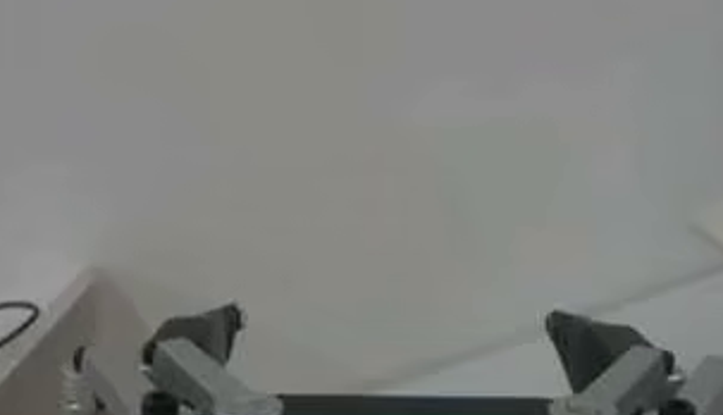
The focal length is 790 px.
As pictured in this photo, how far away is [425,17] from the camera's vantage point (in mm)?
656

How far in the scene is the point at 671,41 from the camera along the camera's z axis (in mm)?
651

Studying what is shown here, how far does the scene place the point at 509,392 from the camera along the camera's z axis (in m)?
0.653

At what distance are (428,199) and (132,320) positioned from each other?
0.969 ft

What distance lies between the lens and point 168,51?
0.674 m

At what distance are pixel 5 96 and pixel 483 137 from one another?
0.424 m

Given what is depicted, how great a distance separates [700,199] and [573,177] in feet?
0.369

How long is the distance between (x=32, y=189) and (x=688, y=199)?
0.585 metres

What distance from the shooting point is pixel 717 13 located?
643mm

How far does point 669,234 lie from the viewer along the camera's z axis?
0.695 meters

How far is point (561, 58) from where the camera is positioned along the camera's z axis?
0.660 meters

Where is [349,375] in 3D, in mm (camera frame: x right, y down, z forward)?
(-11, 152, 741)

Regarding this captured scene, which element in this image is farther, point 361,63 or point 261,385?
point 261,385

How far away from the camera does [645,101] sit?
0.666m

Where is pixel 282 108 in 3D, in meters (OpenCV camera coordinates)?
(-0.069, -0.087, 0.682)

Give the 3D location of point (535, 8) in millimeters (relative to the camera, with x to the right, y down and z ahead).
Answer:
(147, -169, 650)

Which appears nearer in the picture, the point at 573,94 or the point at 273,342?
the point at 573,94

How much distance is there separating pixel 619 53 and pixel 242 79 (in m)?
0.324

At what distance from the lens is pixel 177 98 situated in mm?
685

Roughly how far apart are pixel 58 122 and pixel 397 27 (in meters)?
0.312

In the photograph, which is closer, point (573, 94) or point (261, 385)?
point (573, 94)
